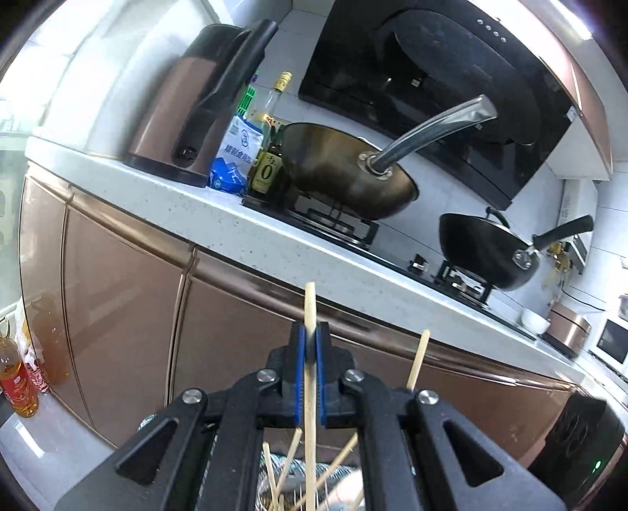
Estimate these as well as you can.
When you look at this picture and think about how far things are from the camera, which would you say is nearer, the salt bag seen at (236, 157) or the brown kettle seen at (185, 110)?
The brown kettle is nearer the lens.
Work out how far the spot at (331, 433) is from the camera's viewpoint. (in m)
The spot at (331, 433) sits about 0.293 m away.
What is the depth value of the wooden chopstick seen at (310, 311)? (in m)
I'd estimate 0.123 m.
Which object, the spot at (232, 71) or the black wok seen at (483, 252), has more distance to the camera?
Probably the black wok seen at (483, 252).
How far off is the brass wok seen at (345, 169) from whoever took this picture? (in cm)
Somewhere near 38.8 cm.
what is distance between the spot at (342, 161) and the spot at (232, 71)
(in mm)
They're about 233 mm apart.
